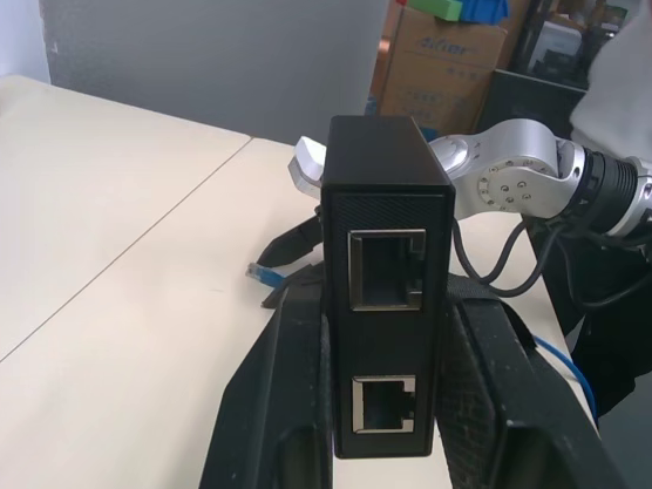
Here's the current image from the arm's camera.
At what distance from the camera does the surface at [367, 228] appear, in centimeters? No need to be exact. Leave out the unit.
7

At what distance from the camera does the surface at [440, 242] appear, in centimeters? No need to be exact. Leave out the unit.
7

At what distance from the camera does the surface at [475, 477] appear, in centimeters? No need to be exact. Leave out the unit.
7

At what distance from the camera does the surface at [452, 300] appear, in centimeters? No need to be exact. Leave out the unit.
8

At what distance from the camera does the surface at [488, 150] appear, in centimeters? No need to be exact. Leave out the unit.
35

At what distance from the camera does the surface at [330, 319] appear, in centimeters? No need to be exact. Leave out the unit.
8

